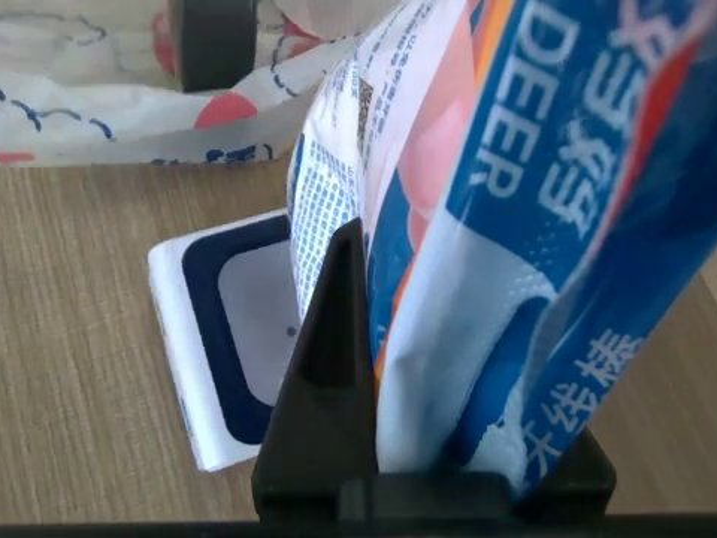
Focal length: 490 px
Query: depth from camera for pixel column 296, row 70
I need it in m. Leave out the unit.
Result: 0.262
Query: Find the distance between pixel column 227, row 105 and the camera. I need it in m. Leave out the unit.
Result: 0.250
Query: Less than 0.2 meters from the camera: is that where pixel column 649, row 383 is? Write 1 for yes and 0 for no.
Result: 0
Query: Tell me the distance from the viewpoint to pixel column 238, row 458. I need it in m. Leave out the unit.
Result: 0.204
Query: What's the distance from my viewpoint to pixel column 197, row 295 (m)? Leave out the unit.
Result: 0.215
